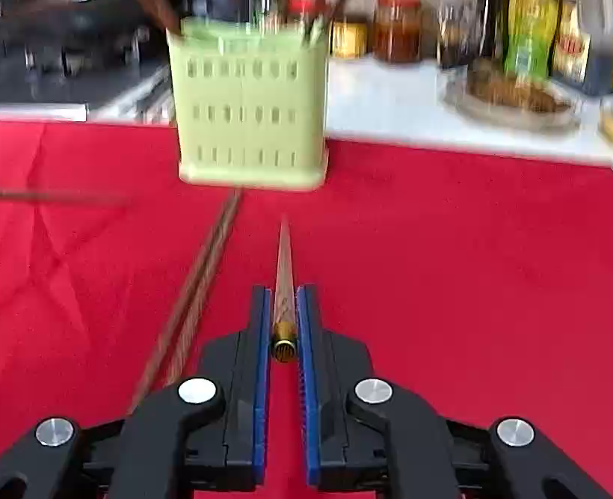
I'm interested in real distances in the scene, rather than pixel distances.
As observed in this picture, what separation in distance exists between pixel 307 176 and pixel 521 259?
20.3 centimetres

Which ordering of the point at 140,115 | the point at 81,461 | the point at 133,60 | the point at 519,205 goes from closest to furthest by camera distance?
the point at 81,461, the point at 519,205, the point at 140,115, the point at 133,60

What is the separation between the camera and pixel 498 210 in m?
0.389

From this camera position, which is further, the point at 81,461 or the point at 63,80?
the point at 63,80

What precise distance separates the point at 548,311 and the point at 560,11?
0.688 metres

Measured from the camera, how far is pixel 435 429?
2.85 inches

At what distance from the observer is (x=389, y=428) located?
74 mm

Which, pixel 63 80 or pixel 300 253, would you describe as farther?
pixel 63 80

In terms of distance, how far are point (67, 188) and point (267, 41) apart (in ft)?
0.804

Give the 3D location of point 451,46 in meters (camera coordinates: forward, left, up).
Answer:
(0.755, -0.272, 0.363)

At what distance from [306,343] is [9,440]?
204 mm

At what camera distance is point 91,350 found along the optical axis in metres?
0.256

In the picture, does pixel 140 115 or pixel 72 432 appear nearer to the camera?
pixel 72 432

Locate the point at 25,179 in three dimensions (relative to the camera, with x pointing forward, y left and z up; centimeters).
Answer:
(41.5, 29.4, 6.5)

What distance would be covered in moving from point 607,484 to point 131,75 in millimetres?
812

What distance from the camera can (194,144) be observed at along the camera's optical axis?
1.343 ft

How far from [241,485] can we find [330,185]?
1.198 feet

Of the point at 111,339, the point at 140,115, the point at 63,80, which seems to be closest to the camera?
the point at 111,339

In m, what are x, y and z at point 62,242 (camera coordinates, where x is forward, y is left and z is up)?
(0.339, 0.198, 0.001)

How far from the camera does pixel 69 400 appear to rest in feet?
0.739

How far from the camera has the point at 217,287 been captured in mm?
308

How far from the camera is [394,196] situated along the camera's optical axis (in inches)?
15.99

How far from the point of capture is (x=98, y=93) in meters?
0.627
